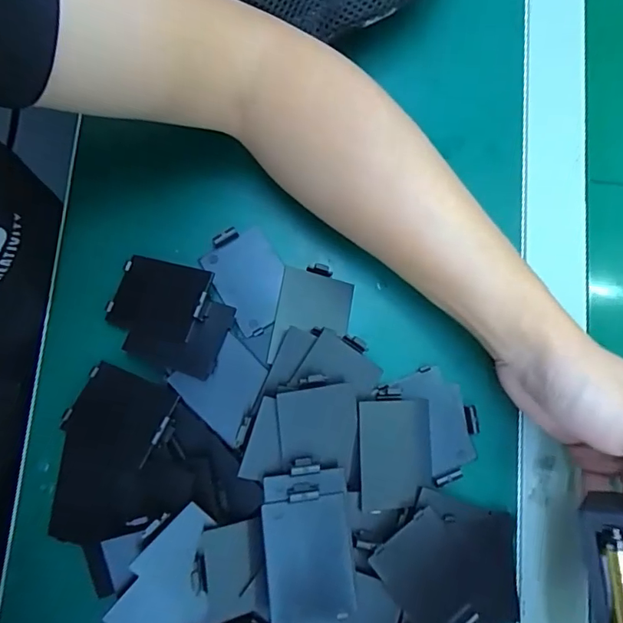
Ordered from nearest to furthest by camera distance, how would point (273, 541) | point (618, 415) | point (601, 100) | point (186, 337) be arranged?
point (618, 415) < point (273, 541) < point (186, 337) < point (601, 100)

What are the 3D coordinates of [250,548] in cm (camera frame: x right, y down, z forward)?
(-3.3, 12.8, 26.4)

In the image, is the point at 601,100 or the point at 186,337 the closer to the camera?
the point at 186,337

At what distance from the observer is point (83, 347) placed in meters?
0.30

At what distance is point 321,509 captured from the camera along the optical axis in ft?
0.87

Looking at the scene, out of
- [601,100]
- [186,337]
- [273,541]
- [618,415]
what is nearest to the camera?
[618,415]

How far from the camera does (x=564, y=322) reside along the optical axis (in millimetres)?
248

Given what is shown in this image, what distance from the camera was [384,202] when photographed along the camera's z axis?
0.848 ft

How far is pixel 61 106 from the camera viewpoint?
0.24 metres

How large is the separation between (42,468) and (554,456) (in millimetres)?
306

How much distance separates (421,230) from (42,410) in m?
0.24

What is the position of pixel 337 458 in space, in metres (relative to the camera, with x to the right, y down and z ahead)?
(0.015, 0.082, 0.273)

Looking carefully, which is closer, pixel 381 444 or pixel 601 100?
pixel 381 444

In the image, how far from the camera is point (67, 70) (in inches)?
8.80

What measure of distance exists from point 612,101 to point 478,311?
1014 millimetres

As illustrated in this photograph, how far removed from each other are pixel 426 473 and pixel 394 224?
14.6 cm

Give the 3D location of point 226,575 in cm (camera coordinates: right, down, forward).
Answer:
(-4.5, 14.1, 26.1)

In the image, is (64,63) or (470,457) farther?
(470,457)

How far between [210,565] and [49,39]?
0.27 m

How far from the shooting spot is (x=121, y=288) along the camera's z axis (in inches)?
12.05

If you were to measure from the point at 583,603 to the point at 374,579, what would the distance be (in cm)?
12.7

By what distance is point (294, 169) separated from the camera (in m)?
0.28

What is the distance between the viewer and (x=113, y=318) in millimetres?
303
